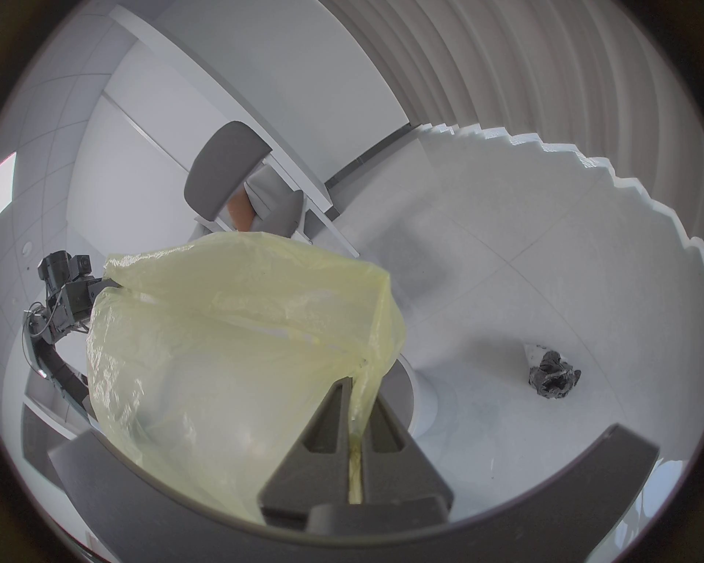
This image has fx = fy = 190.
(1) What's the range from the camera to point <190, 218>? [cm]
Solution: 162.8
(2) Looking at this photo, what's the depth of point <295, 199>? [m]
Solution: 0.531
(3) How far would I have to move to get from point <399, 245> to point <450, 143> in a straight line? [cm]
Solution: 96.8
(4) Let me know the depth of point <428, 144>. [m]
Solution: 1.225
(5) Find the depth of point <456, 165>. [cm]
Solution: 88.4
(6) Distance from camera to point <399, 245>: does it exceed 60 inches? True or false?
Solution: false
